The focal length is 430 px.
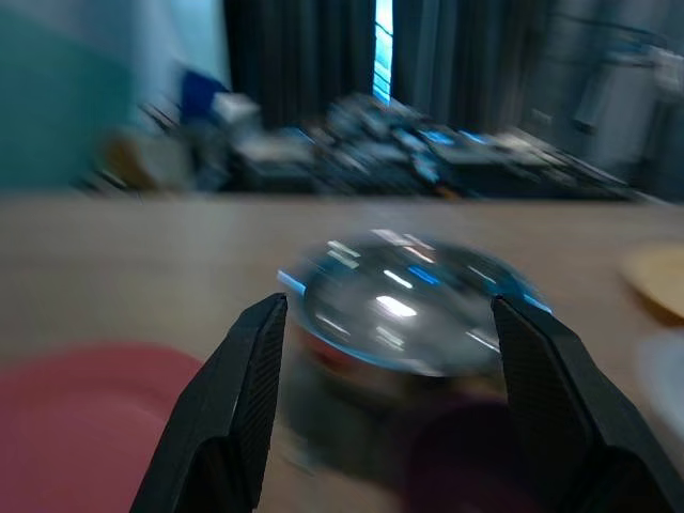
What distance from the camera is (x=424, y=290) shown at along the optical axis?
0.947 ft

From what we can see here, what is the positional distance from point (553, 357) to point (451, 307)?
7.83 inches

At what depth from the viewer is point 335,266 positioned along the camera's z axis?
0.30 m

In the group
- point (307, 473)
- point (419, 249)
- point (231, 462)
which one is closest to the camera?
point (231, 462)

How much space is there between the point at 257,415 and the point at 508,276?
24.2 cm

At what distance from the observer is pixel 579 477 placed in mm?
68

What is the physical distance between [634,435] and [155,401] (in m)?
0.25

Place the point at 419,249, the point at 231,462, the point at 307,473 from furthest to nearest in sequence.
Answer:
the point at 419,249 > the point at 307,473 > the point at 231,462

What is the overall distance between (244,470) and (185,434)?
12 mm

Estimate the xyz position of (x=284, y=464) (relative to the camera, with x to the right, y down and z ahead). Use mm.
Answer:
(-29, 108, 226)

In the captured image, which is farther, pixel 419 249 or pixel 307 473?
pixel 419 249

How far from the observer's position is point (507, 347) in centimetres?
10.1

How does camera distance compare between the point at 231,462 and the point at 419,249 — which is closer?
the point at 231,462

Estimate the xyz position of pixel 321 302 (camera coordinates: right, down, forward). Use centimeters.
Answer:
(-1.3, 3.1, 27.9)

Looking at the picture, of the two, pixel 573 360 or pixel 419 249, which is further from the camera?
pixel 419 249

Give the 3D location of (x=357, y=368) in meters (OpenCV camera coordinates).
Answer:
(0.008, 0.058, 0.223)

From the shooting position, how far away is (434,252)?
12.20 inches

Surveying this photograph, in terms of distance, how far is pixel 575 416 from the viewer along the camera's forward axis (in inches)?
2.73

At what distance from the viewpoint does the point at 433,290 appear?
28.8 centimetres

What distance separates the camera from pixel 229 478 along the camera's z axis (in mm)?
69

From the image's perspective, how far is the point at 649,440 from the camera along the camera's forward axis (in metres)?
0.07

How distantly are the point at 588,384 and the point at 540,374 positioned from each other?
0.033ft

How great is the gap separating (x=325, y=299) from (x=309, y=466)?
98 millimetres
